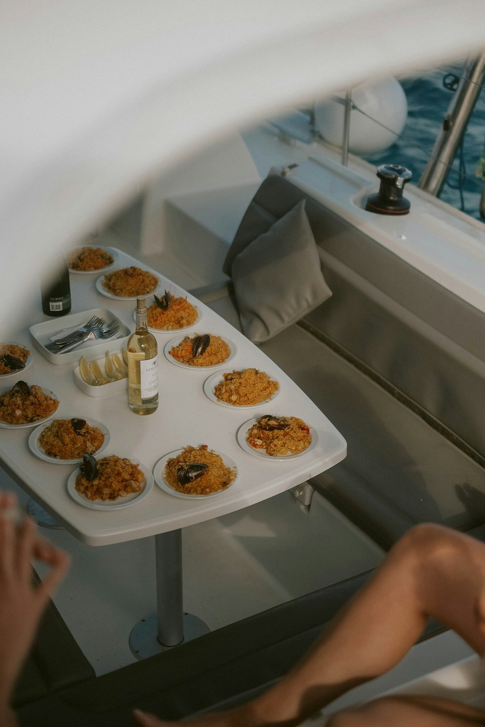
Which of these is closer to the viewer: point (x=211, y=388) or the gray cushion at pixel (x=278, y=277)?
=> Point (x=211, y=388), by the look of it.
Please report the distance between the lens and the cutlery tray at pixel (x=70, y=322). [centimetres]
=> Depth: 272.8 centimetres.
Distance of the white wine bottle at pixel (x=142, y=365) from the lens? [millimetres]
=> 2341 millimetres from the camera.
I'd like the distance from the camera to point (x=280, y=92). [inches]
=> That's 46.2 inches.
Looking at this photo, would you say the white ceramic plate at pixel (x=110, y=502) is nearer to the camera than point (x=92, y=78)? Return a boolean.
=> False
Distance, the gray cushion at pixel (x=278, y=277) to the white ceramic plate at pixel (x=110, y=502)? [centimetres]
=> Straight line: 125.0 centimetres.
